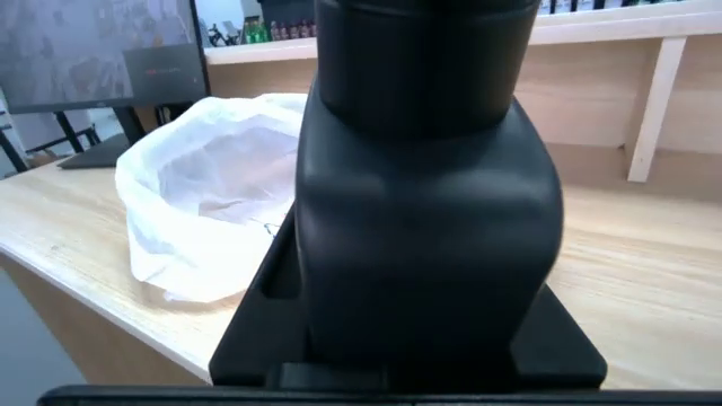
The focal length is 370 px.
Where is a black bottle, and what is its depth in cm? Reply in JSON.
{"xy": [430, 213], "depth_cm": 5.1}
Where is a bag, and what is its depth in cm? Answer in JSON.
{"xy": [207, 173], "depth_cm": 51.4}
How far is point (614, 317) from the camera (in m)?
0.281
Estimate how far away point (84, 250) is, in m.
0.474
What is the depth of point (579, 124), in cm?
53.4
